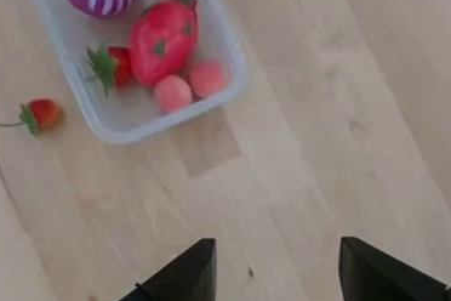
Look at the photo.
If you scatter-plot the objects' pixel coordinates on matplotlib's default y-up axes without inverting them, which of the small strawberry at [41, 111] or the bigger red strawberry at [163, 34] is plotted higher?
Options: the bigger red strawberry | the small strawberry
-> the small strawberry
Measuring sideways from the small strawberry at [41, 111], which edge of the frame, left or right, could a ruler reach in the shortest distance?
Options: right | left
-> left
Along the image's horizontal, which way should someone push the small strawberry at [41, 111] to move it toward the bigger red strawberry at [163, 34], left or right?
Options: left | right
-> right
Which side of the photo, bottom or top, should a crop start from so that the bigger red strawberry at [163, 34] disappears before the small strawberry at [41, 111]?
Options: bottom | top
-> top
